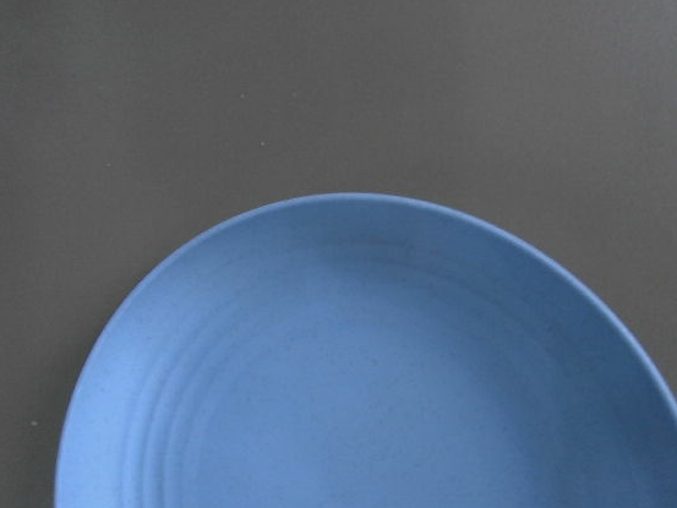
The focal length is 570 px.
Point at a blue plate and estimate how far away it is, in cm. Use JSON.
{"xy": [362, 375], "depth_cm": 21.3}
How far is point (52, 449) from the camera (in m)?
0.257
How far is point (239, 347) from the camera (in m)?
0.221
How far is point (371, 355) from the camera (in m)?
0.213
